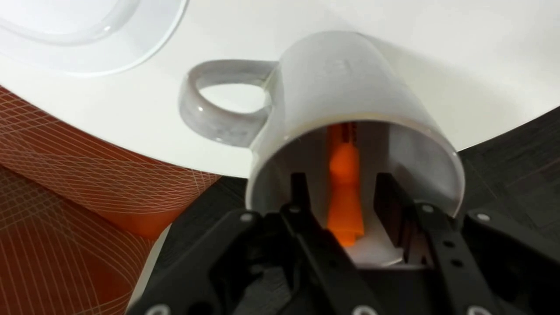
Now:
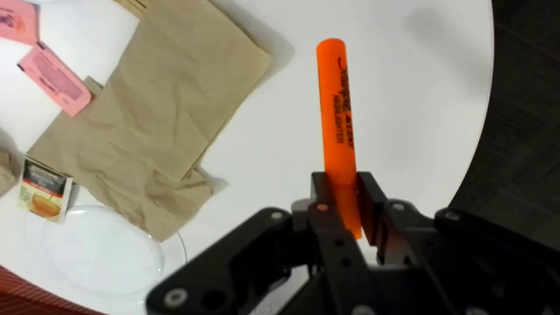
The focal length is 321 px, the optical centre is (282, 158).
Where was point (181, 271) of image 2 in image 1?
on the gripper
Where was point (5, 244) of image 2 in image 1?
out of view
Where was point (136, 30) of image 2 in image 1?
out of view
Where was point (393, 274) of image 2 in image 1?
on the gripper
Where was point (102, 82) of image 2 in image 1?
out of view
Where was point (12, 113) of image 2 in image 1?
out of view
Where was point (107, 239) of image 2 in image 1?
out of view
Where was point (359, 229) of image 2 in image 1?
on the gripper
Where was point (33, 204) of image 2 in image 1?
out of view
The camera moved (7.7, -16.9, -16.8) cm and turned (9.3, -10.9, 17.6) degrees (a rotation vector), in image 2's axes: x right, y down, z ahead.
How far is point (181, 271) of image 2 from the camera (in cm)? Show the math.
In image 1: it moves with the camera, so can't triangulate
Depth: about 9.2 cm
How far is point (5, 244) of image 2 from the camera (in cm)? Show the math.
In image 1: out of view, so can't triangulate
Depth: about 38.1 cm
